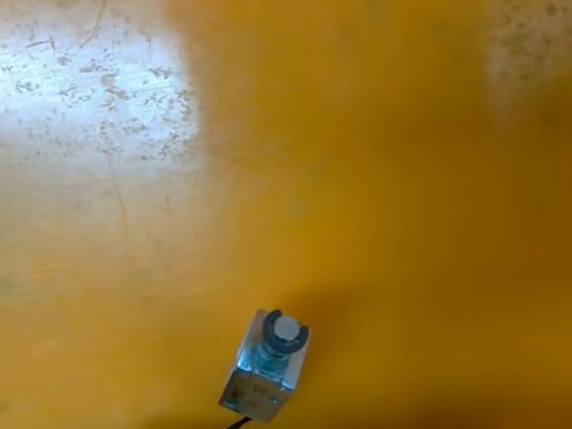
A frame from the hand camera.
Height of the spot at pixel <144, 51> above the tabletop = 0.0 centimetres
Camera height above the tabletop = 10.2 centimetres
